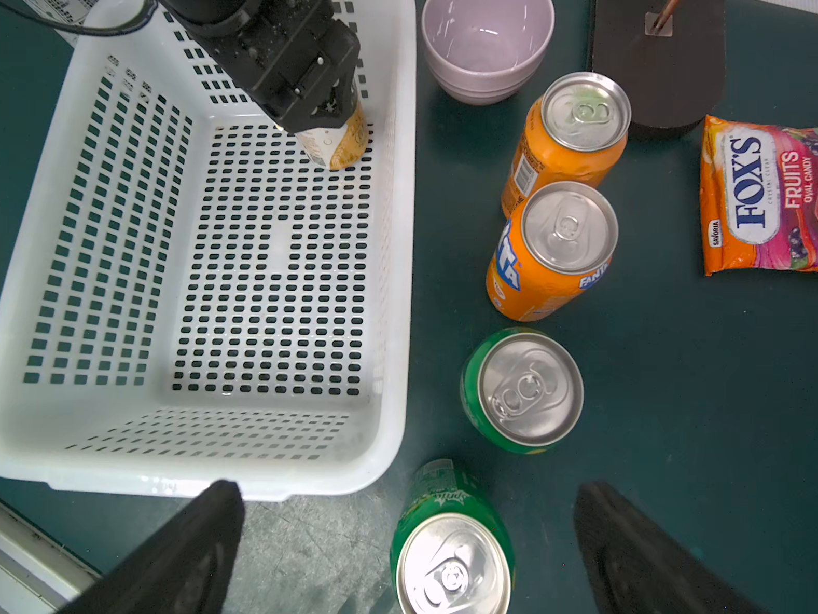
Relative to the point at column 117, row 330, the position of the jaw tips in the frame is lower.
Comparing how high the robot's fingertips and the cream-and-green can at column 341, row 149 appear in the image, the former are lower.
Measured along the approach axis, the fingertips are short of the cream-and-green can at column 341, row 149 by 29 cm.
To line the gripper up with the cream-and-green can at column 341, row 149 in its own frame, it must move 6 cm up.
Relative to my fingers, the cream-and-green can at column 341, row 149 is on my left.
